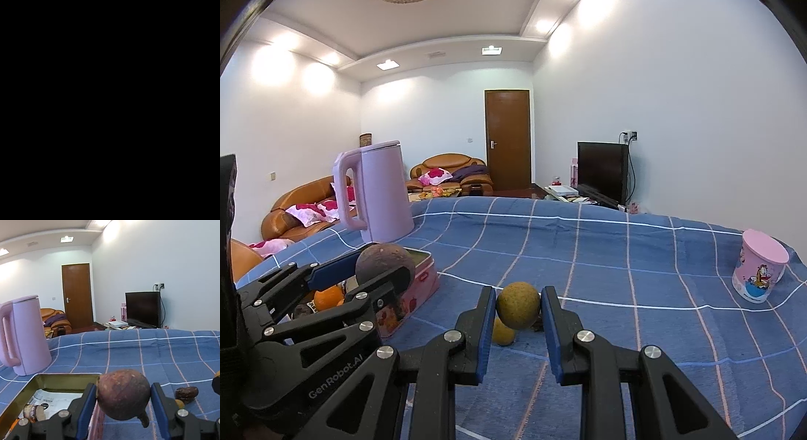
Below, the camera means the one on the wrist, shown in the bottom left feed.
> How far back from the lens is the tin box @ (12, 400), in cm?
The camera is separated from the tin box @ (12, 400) by 16.8 cm.
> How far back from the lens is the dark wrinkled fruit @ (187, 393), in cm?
The camera is separated from the dark wrinkled fruit @ (187, 393) by 18.9 cm.
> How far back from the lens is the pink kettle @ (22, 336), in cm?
The camera is separated from the pink kettle @ (22, 336) by 32.3 cm.
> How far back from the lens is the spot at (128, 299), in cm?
The camera is separated from the spot at (128, 299) by 213.4 cm.
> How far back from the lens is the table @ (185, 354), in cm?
The camera is separated from the table @ (185, 354) by 35.7 cm.
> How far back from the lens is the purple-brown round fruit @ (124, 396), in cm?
The camera is separated from the purple-brown round fruit @ (124, 396) by 9.6 cm.
